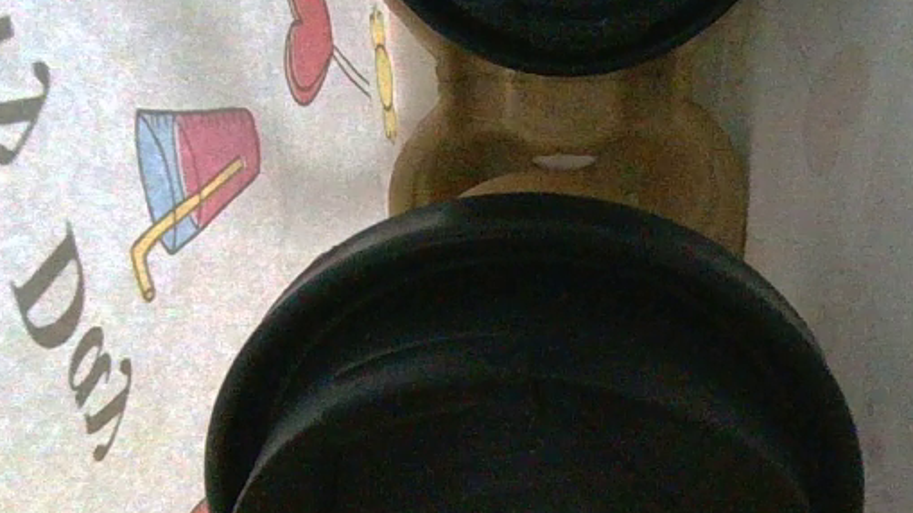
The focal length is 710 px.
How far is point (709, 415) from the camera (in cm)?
6.8
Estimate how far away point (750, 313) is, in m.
0.080
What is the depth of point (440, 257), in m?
0.079
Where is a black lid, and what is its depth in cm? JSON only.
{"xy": [533, 445], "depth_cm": 7.0}
